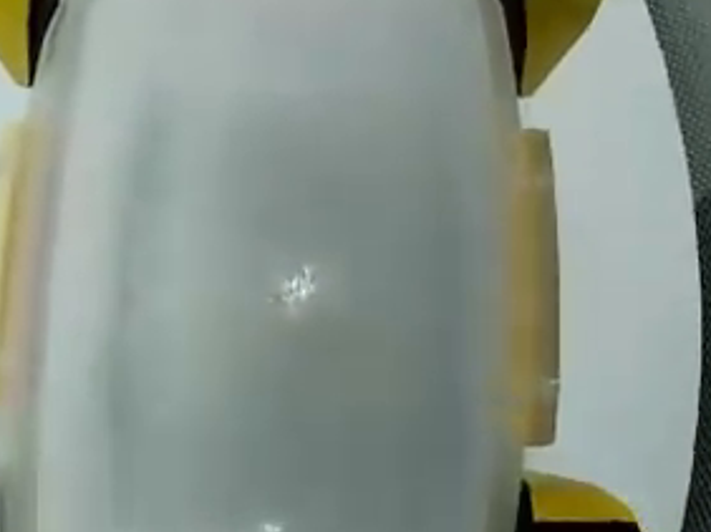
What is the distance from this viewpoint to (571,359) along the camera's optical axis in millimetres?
172

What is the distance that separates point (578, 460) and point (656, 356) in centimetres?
4.8

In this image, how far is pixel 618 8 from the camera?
0.650 feet

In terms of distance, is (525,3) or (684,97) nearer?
(525,3)

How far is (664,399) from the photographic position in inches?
6.81

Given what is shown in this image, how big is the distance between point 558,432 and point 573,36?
125mm

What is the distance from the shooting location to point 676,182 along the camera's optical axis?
187 mm

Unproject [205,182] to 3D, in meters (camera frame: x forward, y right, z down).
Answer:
(0.118, -0.034, -0.019)

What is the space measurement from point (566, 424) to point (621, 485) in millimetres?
37

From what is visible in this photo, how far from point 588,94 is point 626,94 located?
2.0cm

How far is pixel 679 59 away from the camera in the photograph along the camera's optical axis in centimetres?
21.6

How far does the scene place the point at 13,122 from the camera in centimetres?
16.9

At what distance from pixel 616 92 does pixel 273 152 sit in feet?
0.494

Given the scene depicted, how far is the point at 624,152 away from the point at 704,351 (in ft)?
0.288

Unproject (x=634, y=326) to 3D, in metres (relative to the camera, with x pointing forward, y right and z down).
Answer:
(0.176, 0.103, 0.023)

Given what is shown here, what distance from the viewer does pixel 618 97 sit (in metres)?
0.190

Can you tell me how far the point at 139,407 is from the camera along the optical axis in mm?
105

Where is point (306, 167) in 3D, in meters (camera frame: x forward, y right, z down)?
(0.120, -0.011, -0.022)

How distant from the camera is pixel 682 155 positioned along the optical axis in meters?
0.189
